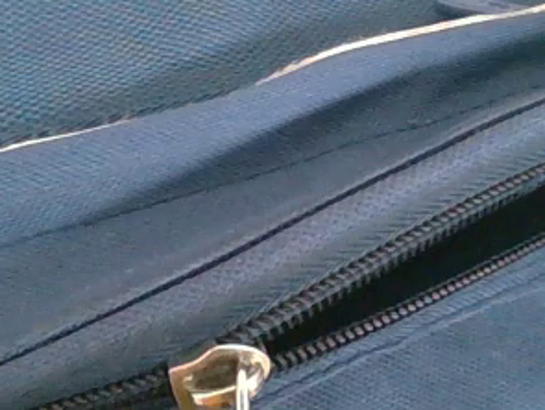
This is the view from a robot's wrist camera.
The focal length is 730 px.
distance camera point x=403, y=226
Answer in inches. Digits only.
4.6
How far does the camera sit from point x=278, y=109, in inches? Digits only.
4.8
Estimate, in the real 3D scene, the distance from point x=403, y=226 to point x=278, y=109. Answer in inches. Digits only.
1.1
